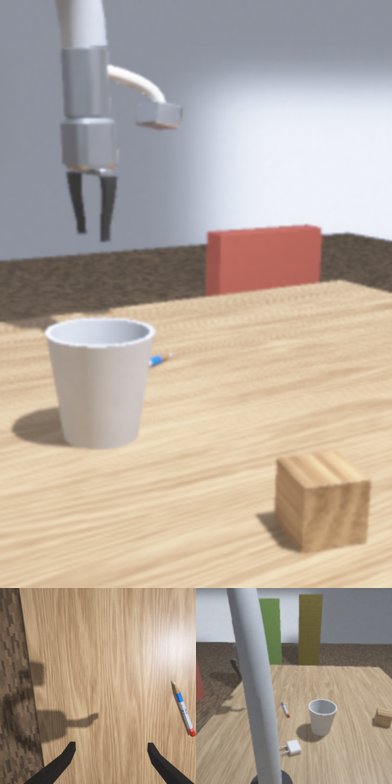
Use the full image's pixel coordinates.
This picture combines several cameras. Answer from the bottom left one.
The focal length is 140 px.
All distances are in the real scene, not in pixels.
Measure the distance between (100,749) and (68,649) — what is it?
178 mm

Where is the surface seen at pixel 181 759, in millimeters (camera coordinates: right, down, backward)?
(155, 137, -242)

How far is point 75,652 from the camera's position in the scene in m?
0.227

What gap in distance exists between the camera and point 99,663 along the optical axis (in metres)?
0.226

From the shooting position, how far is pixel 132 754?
0.250 m

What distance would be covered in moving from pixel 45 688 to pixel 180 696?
8.55 inches

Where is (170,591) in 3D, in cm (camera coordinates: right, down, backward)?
(10.8, -14.0, -19.6)

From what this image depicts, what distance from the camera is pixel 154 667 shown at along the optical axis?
0.714 feet

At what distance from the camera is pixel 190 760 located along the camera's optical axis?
0.791 ft

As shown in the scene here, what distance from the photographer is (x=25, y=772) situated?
3.672ft

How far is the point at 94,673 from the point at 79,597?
11.2cm

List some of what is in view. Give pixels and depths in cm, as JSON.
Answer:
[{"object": "pencil", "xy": [184, 710], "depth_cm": 21.7}]

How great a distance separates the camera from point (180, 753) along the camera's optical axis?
24.0cm

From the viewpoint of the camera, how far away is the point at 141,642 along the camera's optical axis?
21.3cm
